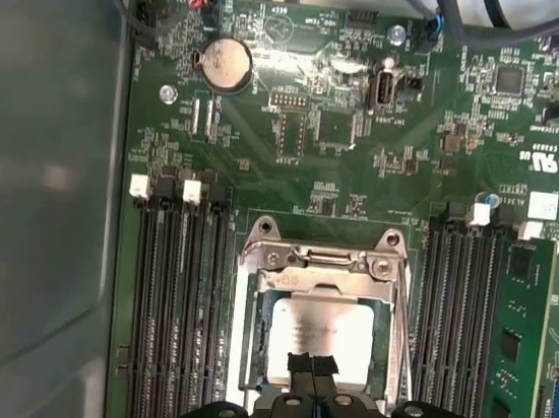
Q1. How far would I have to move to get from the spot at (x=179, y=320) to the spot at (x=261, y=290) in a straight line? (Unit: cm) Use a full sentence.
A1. The Euclidean distance from the spot at (x=179, y=320) to the spot at (x=261, y=290) measures 3.9 centimetres.

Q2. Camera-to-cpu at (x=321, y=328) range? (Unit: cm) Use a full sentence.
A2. The z-distance from the camera to the cpu at (x=321, y=328) is 17.0 centimetres.

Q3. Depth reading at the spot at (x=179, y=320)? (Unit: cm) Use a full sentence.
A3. From the lens, the spot at (x=179, y=320) is about 17.5 centimetres away.

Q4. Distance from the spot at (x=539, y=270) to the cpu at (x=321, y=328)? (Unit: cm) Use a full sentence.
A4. The vector from the cpu at (x=321, y=328) to the spot at (x=539, y=270) has a length of 8.8 centimetres.

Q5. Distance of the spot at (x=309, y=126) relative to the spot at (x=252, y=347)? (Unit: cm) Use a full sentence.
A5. The straight-line distance between the spot at (x=252, y=347) and the spot at (x=309, y=126) is 10.0 centimetres.

